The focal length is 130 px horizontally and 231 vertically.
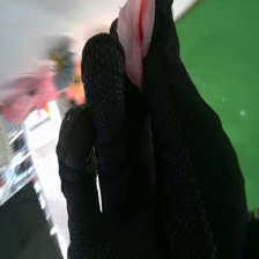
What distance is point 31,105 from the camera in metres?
0.18

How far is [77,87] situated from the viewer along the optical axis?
0.22 m

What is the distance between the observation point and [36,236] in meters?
0.64

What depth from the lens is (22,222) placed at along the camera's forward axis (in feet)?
1.98

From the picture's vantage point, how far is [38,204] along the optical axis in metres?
0.68

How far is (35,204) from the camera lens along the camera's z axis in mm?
671

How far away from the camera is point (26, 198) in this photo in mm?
644

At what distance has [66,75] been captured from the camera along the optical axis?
0.16m

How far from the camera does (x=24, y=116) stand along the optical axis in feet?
0.59
